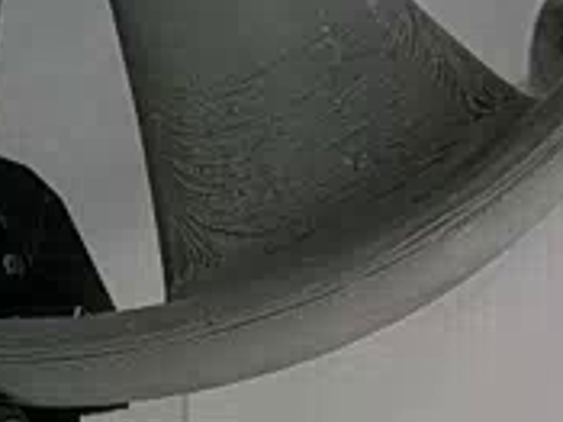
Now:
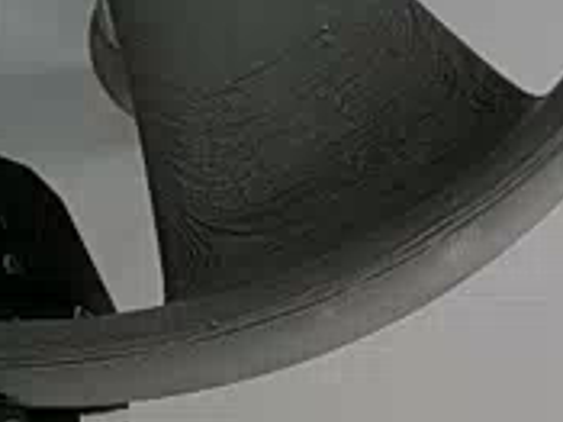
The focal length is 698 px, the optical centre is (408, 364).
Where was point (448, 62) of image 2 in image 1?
moved
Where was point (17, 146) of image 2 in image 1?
hidden
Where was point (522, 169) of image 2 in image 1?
moved
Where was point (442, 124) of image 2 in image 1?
moved
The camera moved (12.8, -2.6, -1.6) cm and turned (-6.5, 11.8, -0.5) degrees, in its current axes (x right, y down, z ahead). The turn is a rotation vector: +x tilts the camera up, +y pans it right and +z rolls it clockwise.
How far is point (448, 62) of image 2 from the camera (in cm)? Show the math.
Match in image 1: it moved, so can't triangulate
Estimated depth ~ 13.5 cm
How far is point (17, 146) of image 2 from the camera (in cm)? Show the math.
Match in image 1: hidden, so can't triangulate
Estimated depth ~ 35.0 cm
